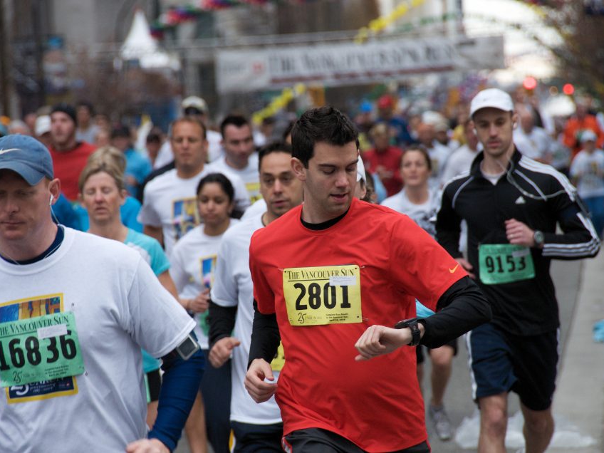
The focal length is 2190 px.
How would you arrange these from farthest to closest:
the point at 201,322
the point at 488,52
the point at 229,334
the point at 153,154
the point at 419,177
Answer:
the point at 488,52 → the point at 153,154 → the point at 419,177 → the point at 201,322 → the point at 229,334

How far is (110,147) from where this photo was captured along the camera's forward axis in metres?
15.6

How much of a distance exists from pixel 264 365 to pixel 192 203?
27.2 ft

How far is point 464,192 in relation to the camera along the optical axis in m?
12.4

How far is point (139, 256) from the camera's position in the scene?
739cm

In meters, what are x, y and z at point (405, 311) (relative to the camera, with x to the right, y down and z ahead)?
(0.38, 0.31, 8.04)

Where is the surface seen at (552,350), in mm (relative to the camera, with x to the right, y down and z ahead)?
(1375, 678, 12029)

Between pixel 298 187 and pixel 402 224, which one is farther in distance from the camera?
pixel 298 187

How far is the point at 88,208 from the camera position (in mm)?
12948

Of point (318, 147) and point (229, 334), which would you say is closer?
point (318, 147)

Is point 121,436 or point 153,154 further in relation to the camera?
point 153,154

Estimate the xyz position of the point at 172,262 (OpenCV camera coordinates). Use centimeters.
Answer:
(-85, 23, 1429)

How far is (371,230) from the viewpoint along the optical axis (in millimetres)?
7914

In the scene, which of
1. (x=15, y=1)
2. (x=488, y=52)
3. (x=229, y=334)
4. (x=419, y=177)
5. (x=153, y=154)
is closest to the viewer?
(x=229, y=334)

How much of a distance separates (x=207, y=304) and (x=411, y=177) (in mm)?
5528

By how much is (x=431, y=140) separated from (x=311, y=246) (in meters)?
24.7

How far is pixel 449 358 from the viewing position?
15.7 meters

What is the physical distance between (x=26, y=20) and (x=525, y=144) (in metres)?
47.4

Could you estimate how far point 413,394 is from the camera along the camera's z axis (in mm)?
7968

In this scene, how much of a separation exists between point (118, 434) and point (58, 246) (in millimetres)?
645

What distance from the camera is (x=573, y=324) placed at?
23510 mm

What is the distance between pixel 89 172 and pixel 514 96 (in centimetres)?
5010

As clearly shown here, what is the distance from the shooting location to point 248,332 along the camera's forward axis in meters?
10.8
